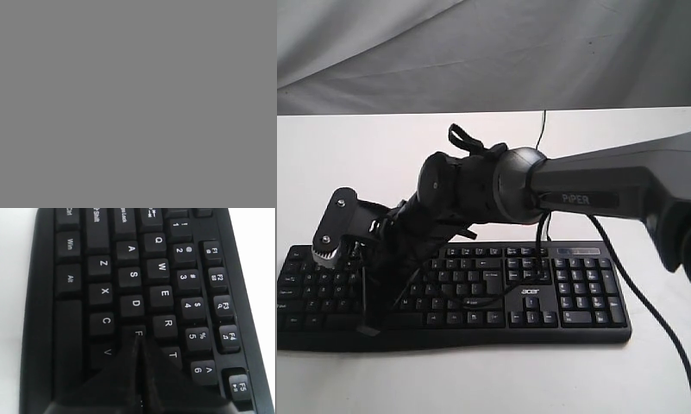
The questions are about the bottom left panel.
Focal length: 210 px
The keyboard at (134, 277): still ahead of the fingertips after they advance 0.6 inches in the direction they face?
Yep.
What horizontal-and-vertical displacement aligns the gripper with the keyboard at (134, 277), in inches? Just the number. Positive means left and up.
0.1, 1.6
